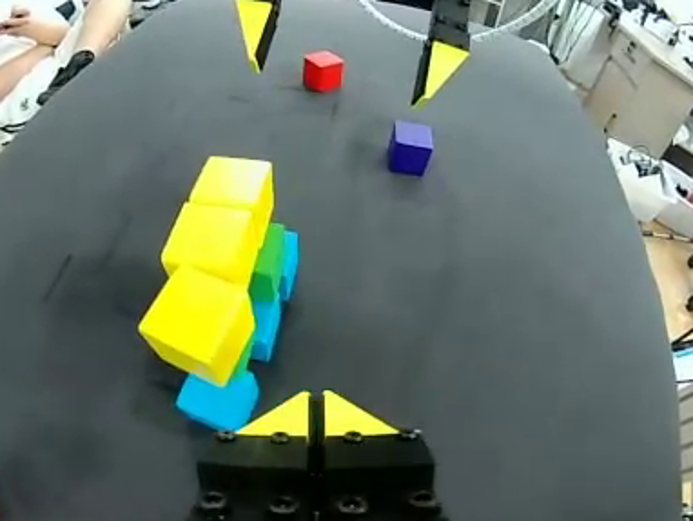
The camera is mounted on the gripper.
Question: I need to know: is the surface at (322, 157) nearer the camera than the surface at (118, 471) is? Answer in JSON.
Answer: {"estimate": false}

Question: Need to know the nearer one: the end blue cube at pixel (220, 400) or the surface at (476, 265). Answer in JSON.
Answer: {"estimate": "end blue cube at pixel (220, 400)"}

Question: Give me the range from the camera to the surface at (251, 269). Report lengths in cm. A rough figure will do. Answer in JSON.
Answer: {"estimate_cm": 16}

Question: What's the as-the-crow-flies distance from the surface at (251, 269) to the end blue cube at pixel (220, 400) in cm? A rough figure will do. Answer in JSON.
Answer: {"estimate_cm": 6}

Question: Say the depth of the surface at (283, 378). Report lengths in cm. A rough figure will do. Answer in JSON.
Answer: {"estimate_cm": 20}

Question: How far back from the lens is the surface at (48, 500) in cm? A rough figure will do. Answer in JSON.
Answer: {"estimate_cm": 13}

Question: Range to the surface at (405, 314) in cm? A rough figure will do. Answer in JSON.
Answer: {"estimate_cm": 24}

